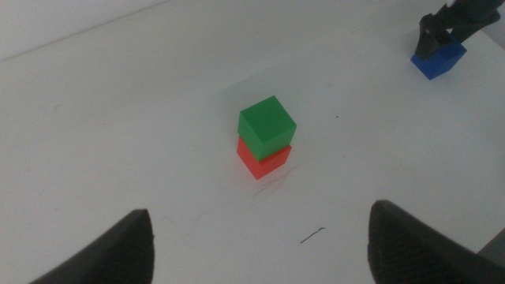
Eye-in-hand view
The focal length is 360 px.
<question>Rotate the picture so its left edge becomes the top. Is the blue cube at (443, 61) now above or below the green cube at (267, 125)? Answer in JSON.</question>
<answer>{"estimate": "below"}</answer>
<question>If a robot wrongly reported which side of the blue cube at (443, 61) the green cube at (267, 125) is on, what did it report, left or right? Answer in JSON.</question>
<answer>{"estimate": "right"}</answer>
